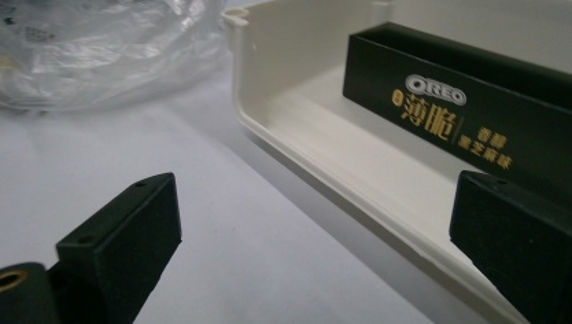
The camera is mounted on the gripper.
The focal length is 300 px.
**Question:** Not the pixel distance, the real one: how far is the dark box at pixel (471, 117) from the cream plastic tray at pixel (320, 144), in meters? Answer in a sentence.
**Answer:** Going straight from the dark box at pixel (471, 117) to the cream plastic tray at pixel (320, 144) covers 0.098 meters.

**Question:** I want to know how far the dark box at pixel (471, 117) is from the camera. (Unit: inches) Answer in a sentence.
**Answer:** The dark box at pixel (471, 117) has a depth from the camera of 7.3 inches.

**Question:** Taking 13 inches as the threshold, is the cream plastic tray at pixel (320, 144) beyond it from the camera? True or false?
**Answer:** false

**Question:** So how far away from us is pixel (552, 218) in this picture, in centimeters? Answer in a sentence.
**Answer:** The estimated depth of pixel (552, 218) from the camera is 6.3 centimeters.

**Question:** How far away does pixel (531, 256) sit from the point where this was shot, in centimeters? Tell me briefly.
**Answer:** Pixel (531, 256) has a depth from the camera of 6.7 centimeters.

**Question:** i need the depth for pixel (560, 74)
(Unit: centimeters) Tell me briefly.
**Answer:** Pixel (560, 74) lies at roughly 17.4 centimeters from the camera.

